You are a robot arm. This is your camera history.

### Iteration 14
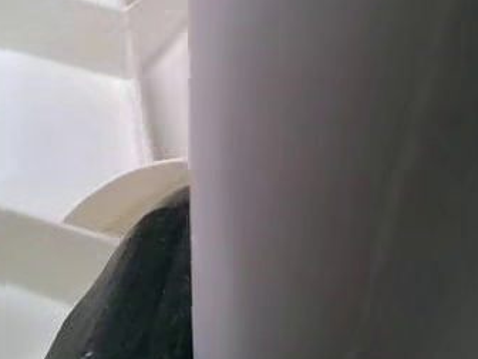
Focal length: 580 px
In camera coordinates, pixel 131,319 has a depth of 6.1 cm.
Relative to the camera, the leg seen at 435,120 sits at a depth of 4.8 cm.
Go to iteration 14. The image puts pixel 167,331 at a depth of 6.0 cm.

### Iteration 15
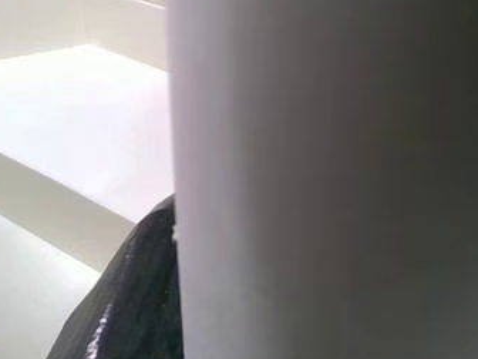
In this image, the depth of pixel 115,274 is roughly 7.0 cm.
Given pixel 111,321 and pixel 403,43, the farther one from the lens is pixel 111,321.

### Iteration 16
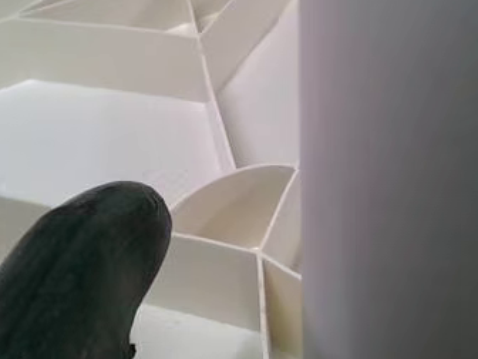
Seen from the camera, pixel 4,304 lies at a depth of 6.4 cm.
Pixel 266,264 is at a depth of 12.5 cm.
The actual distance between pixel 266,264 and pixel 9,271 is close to 6.5 cm.

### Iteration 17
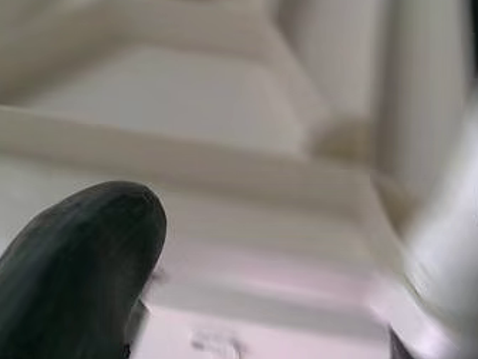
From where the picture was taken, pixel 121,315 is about 8.5 cm away.
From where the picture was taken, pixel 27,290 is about 6.6 cm away.
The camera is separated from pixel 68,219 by 7.8 cm.
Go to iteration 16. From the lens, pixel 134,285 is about 7.8 cm away.
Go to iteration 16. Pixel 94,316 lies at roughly 6.8 cm from the camera.
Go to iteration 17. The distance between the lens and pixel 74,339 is 7.0 cm.
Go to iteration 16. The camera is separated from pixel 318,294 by 6.5 cm.
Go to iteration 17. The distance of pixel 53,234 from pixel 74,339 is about 1.3 cm.
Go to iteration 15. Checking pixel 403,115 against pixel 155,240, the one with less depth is pixel 403,115.
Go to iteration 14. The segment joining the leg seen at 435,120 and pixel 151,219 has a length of 3.8 cm.
